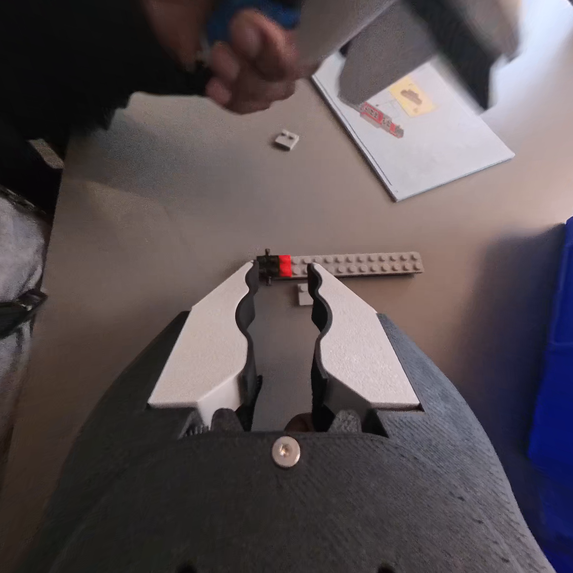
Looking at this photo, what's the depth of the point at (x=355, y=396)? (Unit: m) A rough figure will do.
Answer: Maybe 0.07 m.
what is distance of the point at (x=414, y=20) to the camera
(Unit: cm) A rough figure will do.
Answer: Depth: 12 cm.
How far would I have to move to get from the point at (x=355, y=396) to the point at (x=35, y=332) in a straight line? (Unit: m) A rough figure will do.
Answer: ~0.21 m
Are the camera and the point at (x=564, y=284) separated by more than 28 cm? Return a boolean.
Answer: false
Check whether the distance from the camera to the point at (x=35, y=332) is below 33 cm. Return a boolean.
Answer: true
